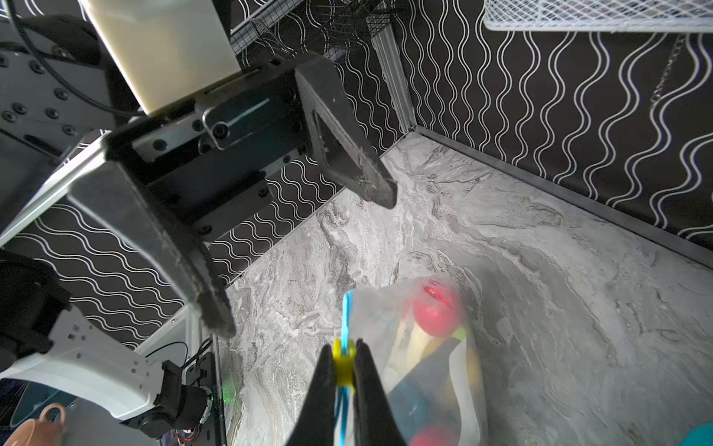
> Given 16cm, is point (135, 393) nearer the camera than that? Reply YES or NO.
NO
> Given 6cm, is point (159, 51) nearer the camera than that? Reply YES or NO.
NO
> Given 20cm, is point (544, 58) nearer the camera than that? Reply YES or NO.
NO
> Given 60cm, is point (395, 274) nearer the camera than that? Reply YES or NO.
YES
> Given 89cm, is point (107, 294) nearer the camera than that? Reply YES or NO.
YES
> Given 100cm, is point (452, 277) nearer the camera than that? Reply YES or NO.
YES
